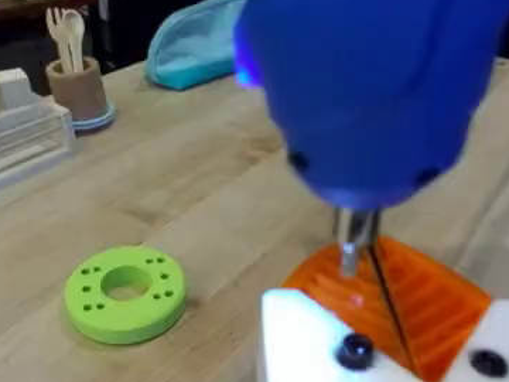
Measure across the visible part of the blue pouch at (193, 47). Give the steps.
True span ≈ 11.7 cm
Edge pixels: (186, 88), (201, 2)
Apparent span = √((201 - 186)² + (88 - 2)²) = 87 px
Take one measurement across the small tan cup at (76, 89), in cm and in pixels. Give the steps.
True span ≈ 5.5 cm
Edge pixels: (53, 94), (102, 84)
Apparent span = √((102 - 53)² + (94 - 84)²) = 50 px
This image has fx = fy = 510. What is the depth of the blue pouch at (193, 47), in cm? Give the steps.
Distance = focal length × true span / apparent span = 510 × 11.7 / 87 = 68.6 cm
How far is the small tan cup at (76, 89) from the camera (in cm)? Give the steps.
Distance = focal length × true span / apparent span = 510 × 5.5 / 50 = 56.1 cm
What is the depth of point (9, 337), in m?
0.363
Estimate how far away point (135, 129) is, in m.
0.614
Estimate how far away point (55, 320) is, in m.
0.377
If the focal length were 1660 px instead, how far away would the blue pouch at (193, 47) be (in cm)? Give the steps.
Distance = focal length × true span / apparent span = 1660 × 11.7 / 87 = 223.2 cm
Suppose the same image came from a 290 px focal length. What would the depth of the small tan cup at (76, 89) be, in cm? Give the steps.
Distance = focal length × true span / apparent span = 290 × 5.5 / 50 = 31.9 cm
